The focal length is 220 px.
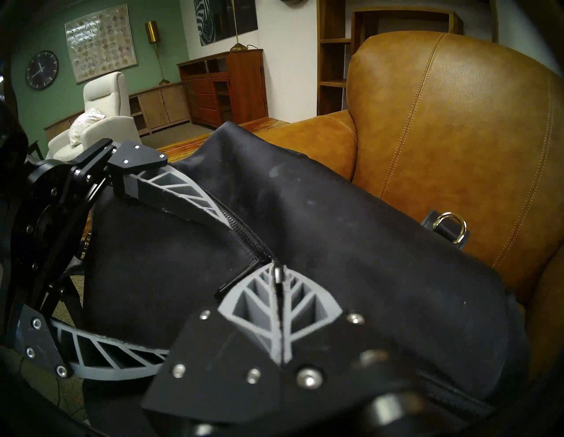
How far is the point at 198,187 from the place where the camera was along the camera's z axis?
15.1 cm

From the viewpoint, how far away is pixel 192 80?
109.45 inches

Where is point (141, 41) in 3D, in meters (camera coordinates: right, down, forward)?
(-2.213, -2.775, 2.800)

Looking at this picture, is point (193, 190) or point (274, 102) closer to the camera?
point (193, 190)

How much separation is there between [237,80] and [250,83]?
0.167 metres

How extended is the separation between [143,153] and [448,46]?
0.626 metres

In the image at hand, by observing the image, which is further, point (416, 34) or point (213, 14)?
point (213, 14)

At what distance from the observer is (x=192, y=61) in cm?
257.9

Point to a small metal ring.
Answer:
(451, 227)

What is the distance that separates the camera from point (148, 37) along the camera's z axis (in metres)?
2.785

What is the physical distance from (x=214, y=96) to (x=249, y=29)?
854mm

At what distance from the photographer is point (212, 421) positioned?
0.039 metres

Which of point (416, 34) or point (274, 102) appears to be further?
point (274, 102)

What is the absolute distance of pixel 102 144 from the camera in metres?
0.131

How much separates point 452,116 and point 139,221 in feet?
1.778

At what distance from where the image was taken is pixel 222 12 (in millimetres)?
2275

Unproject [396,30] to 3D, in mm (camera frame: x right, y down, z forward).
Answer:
(741, -1167, 1113)

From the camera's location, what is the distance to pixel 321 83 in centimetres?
147.8
